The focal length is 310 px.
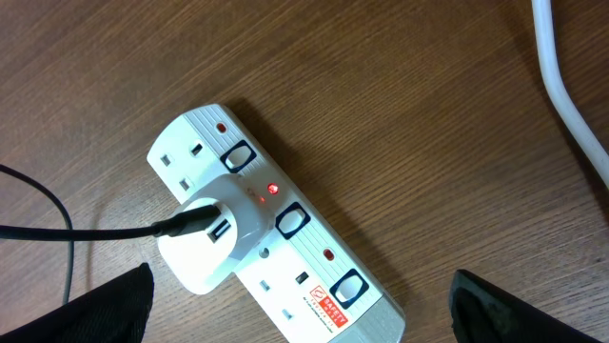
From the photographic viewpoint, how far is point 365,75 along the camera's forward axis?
0.203m

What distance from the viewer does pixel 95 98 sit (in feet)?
0.844

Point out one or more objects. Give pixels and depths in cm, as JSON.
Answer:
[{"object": "socket", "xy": [301, 252], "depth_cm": 19.1}]

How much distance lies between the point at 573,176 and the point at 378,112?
0.117 meters

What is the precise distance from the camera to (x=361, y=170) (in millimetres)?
205

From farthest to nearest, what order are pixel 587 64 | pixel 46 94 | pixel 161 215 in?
pixel 46 94 > pixel 161 215 > pixel 587 64

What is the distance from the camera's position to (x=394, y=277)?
0.202 meters

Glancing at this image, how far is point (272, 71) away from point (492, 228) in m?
0.175

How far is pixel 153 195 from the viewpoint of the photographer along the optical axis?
24.5 cm

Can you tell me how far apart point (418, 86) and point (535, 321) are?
6.27 inches

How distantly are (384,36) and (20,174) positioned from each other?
1.097 ft

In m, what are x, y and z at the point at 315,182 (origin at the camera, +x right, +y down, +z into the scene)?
(0.010, 0.008, 0.213)

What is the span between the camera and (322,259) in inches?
7.47

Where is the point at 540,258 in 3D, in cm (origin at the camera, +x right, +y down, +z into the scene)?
(14.1, 5.2, 18.1)

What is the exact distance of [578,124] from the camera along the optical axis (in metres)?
0.172

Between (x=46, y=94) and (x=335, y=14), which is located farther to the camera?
(x=46, y=94)

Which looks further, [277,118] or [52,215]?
[52,215]

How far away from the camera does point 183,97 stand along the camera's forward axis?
23.7cm
